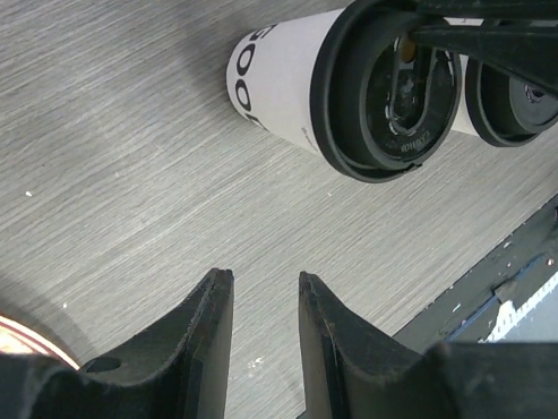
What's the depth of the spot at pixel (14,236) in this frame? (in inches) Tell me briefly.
In camera coordinates, the spot at pixel (14,236) has a depth of 10 inches.

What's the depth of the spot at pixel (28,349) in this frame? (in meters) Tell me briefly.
The camera is separated from the spot at pixel (28,349) by 0.25 meters.

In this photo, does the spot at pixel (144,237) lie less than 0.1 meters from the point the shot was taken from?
Nope.

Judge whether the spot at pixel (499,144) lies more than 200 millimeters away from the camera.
Yep.

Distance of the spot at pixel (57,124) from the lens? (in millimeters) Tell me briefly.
The spot at pixel (57,124) is at a depth of 247 millimeters.

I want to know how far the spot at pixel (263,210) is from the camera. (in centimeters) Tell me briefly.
Relative to the camera, the spot at pixel (263,210) sits at a depth of 33 centimeters.

